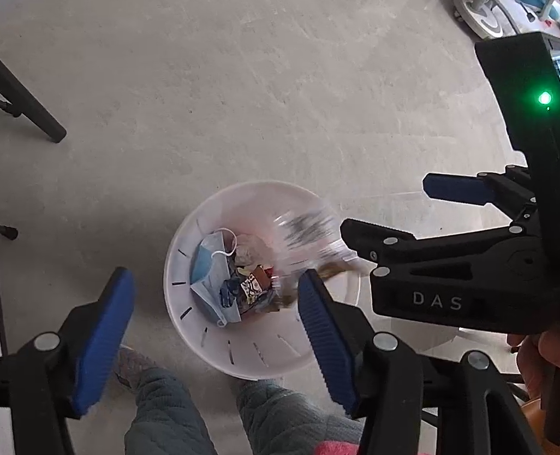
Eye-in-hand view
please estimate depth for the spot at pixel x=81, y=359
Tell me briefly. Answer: 7.0 centimetres from the camera.
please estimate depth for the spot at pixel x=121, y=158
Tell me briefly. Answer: 87.9 centimetres from the camera.
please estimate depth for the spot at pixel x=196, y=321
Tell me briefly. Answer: 46.5 centimetres from the camera.
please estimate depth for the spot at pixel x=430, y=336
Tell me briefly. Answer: 110.4 centimetres from the camera.
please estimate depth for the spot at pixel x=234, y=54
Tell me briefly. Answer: 103.4 centimetres from the camera.
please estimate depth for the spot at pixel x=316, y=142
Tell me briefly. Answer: 105.0 centimetres from the camera.
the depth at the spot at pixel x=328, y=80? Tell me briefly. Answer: 111.1 centimetres.
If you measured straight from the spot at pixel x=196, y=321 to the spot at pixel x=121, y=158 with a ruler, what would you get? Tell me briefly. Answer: Approximately 62.9 centimetres.
